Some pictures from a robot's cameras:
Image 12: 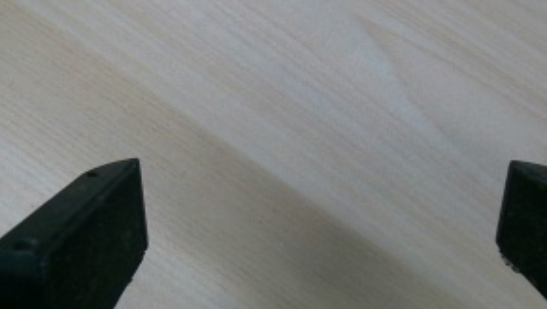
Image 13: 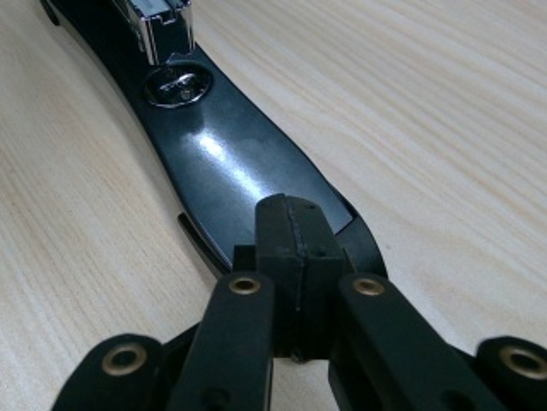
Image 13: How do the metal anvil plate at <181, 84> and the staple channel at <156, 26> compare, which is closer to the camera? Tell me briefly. The staple channel is closer.
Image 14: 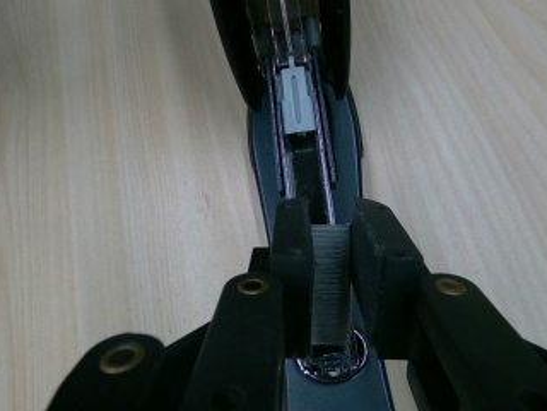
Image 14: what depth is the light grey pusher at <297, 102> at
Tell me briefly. It's roughly 145 mm from the lens.
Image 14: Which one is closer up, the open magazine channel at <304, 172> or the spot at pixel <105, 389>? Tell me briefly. It looks like the spot at pixel <105, 389> is nearer.
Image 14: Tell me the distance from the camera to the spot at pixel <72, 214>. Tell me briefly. Roughly 198 mm.
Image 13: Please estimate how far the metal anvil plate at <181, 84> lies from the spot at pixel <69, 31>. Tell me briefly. Approximately 77 mm.
